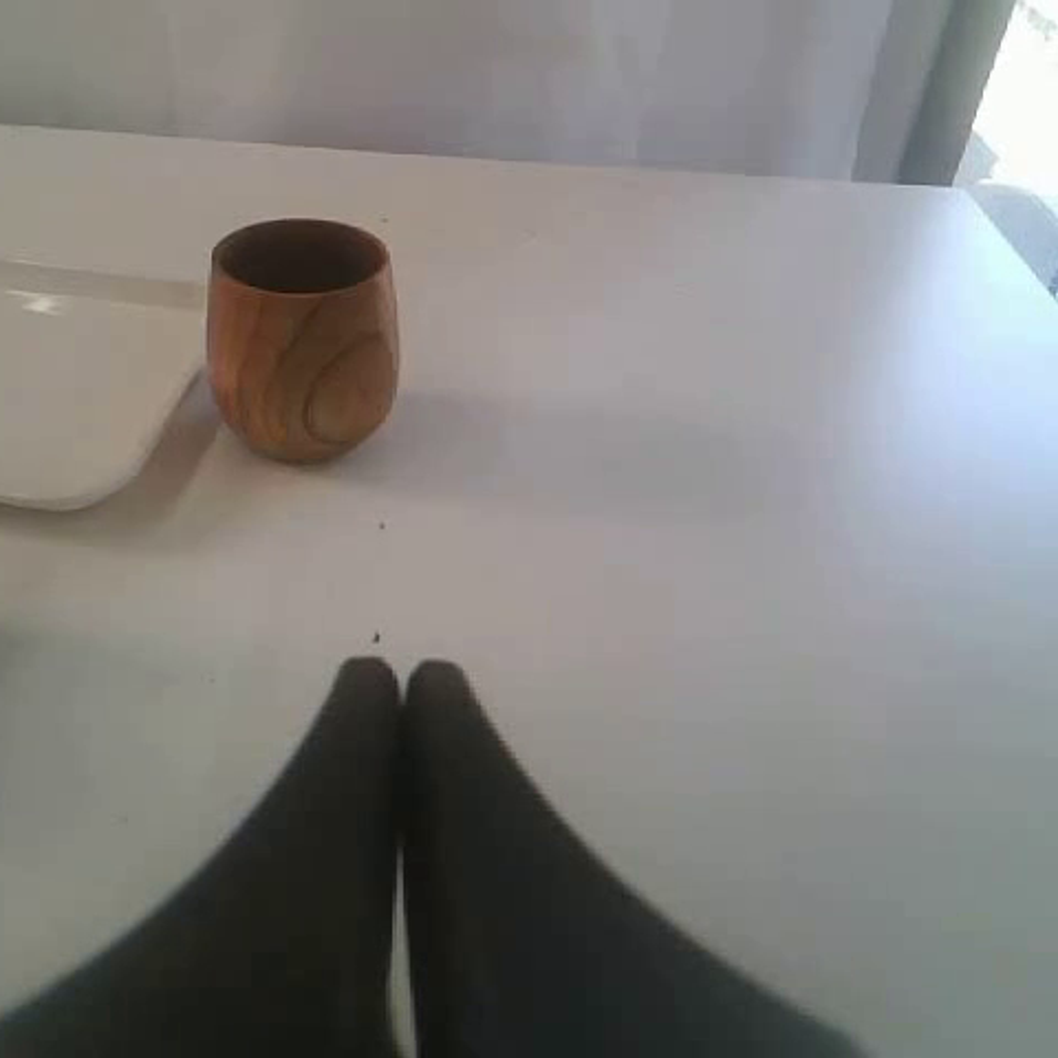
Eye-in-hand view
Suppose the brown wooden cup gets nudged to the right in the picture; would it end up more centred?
yes

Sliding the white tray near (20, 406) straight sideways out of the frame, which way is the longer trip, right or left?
right

